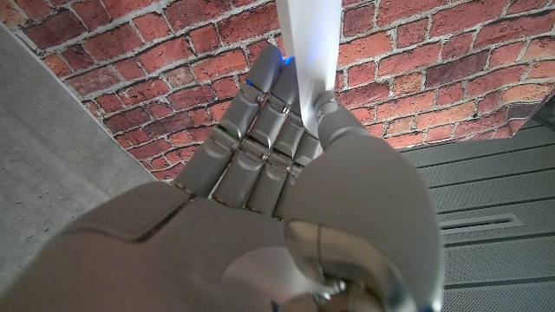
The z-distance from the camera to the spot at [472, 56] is 58.3 centimeters.
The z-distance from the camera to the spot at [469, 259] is 109.3 centimeters.
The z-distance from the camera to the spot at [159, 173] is 91.1 centimeters.
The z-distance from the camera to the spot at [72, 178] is 64.6 centimeters.
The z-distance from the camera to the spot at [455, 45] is 56.5 centimeters.
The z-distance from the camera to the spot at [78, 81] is 64.7 centimeters.
